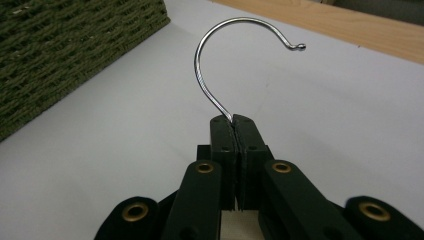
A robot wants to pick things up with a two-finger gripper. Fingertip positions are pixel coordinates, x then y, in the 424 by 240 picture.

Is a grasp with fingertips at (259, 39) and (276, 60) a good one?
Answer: Yes

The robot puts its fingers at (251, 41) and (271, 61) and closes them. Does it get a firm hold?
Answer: Yes

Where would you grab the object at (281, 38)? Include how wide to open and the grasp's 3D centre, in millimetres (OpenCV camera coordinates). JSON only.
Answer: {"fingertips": [[261, 38], [281, 58]], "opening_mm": 33, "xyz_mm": [51, -62, 186]}

